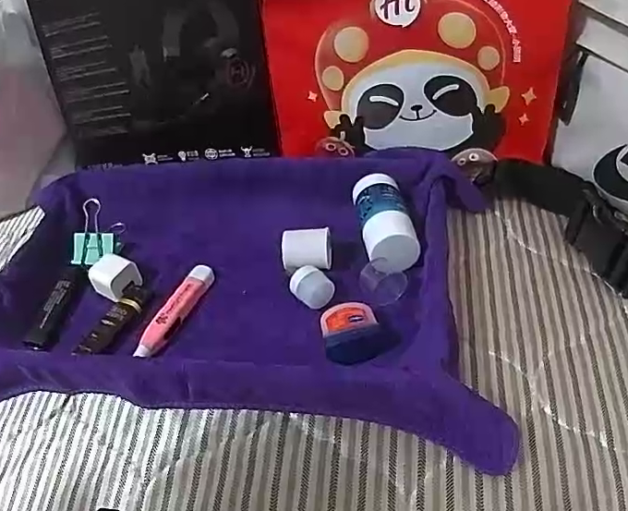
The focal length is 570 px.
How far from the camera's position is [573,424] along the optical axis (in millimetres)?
294

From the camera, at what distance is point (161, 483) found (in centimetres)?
30.1

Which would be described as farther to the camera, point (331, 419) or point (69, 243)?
point (69, 243)

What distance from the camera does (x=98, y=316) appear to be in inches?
15.82

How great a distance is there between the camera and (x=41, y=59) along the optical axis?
47.5cm

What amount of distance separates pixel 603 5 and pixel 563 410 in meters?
0.290

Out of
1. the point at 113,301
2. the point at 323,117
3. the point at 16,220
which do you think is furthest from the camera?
the point at 16,220

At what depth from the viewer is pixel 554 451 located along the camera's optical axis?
283 mm

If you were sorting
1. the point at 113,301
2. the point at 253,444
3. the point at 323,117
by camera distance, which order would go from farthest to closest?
1. the point at 323,117
2. the point at 113,301
3. the point at 253,444

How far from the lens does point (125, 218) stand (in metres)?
0.485

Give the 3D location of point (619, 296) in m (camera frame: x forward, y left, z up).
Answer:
(0.365, -0.218, -0.023)

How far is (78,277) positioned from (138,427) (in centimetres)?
15.1

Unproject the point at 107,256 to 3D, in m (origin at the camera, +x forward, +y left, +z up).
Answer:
(0.410, 0.156, 0.003)

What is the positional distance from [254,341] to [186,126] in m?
0.236

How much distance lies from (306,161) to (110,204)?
182 mm

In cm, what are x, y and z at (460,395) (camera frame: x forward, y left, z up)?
(28.3, -7.6, -7.3)

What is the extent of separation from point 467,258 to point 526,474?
176 millimetres

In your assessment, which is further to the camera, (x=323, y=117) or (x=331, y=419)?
(x=323, y=117)

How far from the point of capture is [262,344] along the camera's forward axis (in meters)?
0.362

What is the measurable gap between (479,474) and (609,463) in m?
0.077

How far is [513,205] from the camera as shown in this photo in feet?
1.469

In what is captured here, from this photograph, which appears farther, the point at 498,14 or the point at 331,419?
the point at 498,14

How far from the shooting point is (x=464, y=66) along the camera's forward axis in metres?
0.409
